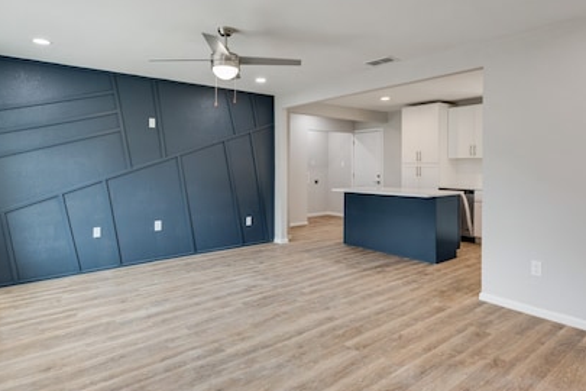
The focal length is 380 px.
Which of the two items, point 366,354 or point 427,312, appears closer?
point 366,354

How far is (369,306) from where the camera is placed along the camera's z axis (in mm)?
3465

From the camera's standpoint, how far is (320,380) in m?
2.34

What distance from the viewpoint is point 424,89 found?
18.5 feet

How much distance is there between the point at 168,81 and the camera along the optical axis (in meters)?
5.00

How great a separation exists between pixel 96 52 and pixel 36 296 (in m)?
2.50

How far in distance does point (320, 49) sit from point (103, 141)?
2865mm

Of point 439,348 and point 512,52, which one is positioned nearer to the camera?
point 439,348

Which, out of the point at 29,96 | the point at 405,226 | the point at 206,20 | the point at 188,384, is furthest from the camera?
the point at 405,226

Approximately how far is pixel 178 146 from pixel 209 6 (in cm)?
282

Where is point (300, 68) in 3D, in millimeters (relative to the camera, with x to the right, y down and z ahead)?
(86, -1528, 4416)

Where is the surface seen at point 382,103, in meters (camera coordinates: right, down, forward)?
(1.71, -1.77, 7.09)

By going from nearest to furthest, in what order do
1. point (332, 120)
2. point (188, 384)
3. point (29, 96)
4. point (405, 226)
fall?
1. point (188, 384)
2. point (29, 96)
3. point (405, 226)
4. point (332, 120)

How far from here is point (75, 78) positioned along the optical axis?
14.3 feet

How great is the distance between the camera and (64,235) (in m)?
4.43

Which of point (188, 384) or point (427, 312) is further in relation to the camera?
point (427, 312)

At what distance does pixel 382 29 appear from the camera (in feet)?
10.3

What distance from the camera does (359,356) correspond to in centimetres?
259

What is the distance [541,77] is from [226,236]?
174 inches

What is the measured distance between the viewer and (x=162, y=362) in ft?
8.37

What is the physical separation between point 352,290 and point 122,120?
135 inches

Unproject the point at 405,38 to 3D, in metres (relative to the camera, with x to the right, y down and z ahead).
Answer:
(1.03, -1.44, 3.34)

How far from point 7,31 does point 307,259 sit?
158 inches
